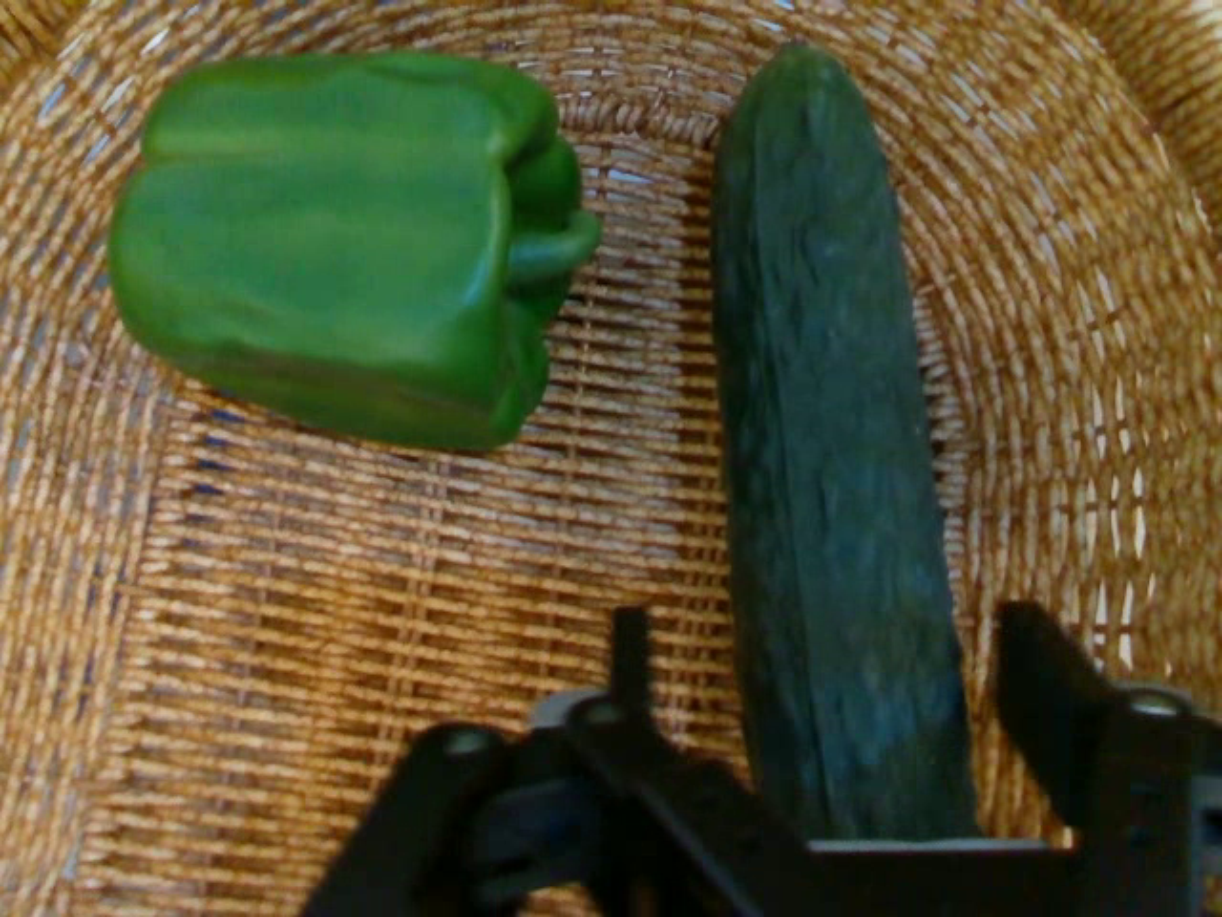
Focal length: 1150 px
> will need to grip the green bell pepper at pixel 344,237, how wide is it
(in mm)
about 83mm
> the depth at the basket at pixel 380,633, in mm?
about 249mm
